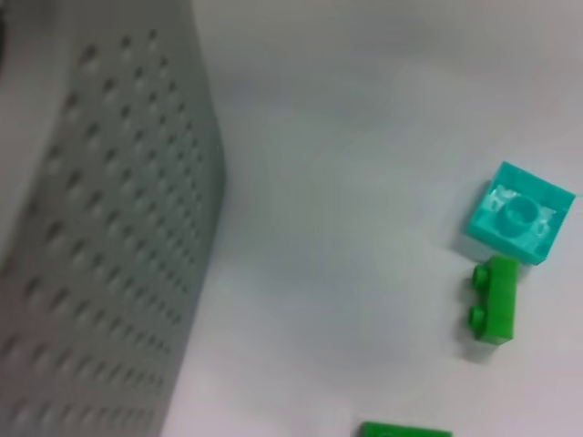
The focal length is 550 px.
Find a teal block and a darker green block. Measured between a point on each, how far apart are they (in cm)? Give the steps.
Teal block: at (519, 212), depth ≈ 22.6 cm
Darker green block: at (494, 299), depth ≈ 20.9 cm
Difference across the image ≈ 3.7 cm
Depth difference = 22.6 - 20.9 = 1.7 cm
Total distance = √(difference across the image² + depth difference²) = √(3.7² + 1.7²) = 4.1 cm
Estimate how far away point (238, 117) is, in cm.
25.6
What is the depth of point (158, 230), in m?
0.15
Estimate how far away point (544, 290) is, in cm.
22.4
